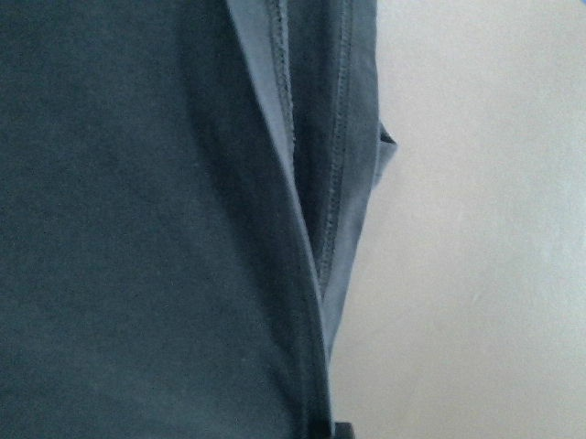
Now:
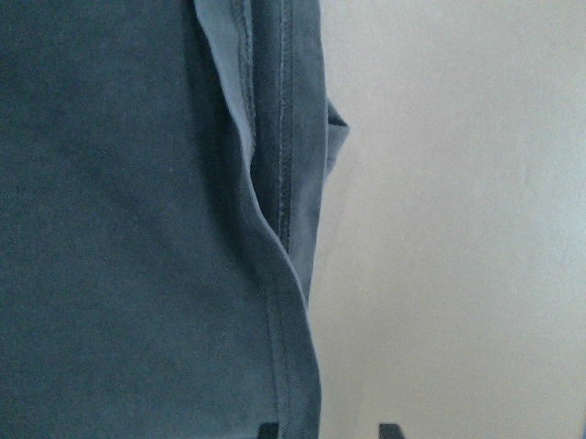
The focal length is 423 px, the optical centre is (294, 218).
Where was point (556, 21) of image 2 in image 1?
out of view
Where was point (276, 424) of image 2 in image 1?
out of view
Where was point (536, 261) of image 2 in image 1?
out of view
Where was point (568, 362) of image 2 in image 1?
out of view
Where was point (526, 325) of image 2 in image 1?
out of view
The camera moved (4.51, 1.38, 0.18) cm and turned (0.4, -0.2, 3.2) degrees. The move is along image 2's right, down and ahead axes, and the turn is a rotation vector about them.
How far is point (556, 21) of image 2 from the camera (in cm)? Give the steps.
In image 1: out of view, so can't triangulate
Depth ≈ 26.6 cm
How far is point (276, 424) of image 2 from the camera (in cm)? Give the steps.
In image 1: out of view, so can't triangulate
Depth ≈ 14.2 cm
